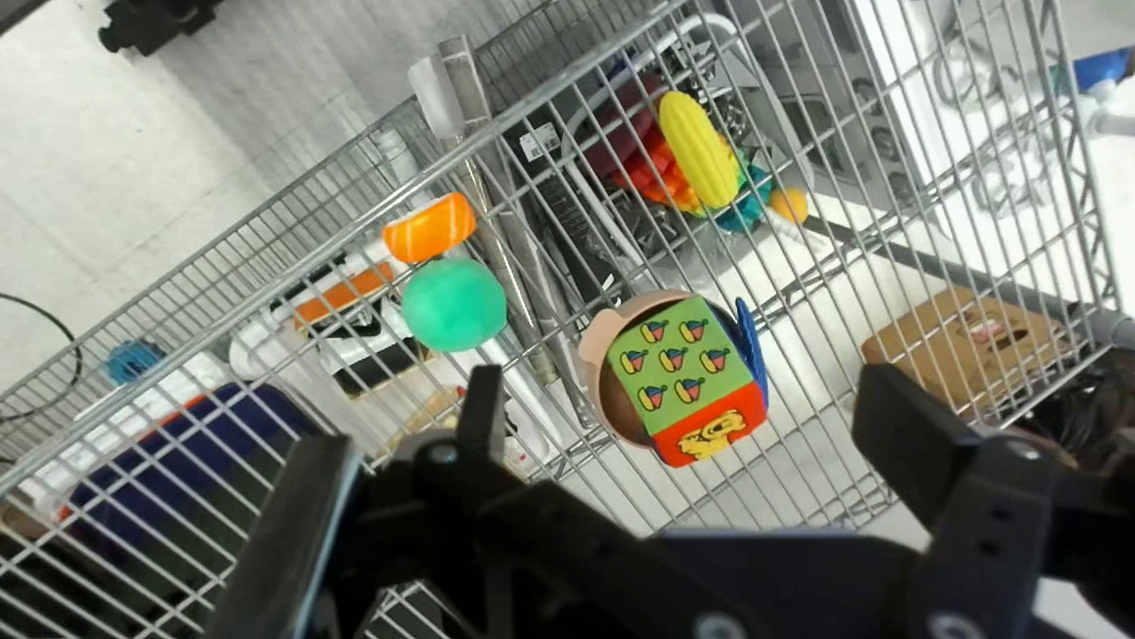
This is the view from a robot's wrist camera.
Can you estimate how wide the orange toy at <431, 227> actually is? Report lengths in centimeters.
3.1 centimeters.

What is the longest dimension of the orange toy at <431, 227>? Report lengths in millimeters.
60 millimeters.

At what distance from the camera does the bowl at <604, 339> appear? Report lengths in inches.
17.8 inches.

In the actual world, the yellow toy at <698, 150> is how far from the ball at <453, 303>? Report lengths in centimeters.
19.7 centimeters.

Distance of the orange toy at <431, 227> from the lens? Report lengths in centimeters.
41.5 centimeters.

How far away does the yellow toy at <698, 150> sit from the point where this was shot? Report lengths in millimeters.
446 millimeters.

